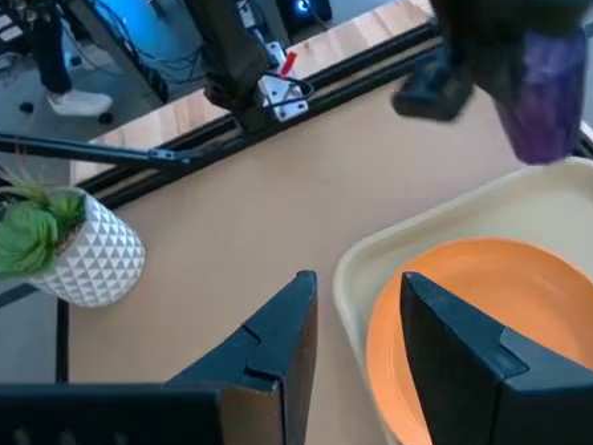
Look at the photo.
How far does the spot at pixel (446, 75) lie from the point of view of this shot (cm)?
roughly 26.9 centimeters

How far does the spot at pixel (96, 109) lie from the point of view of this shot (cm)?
roughly 216.7 centimeters

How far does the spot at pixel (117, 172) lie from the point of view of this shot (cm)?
roughly 76.0 centimeters

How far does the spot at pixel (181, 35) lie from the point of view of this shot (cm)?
roughly 218.7 centimeters

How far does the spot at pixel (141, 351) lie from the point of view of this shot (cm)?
roughly 59.4 centimeters

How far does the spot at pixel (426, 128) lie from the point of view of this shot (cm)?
roughly 61.2 centimeters

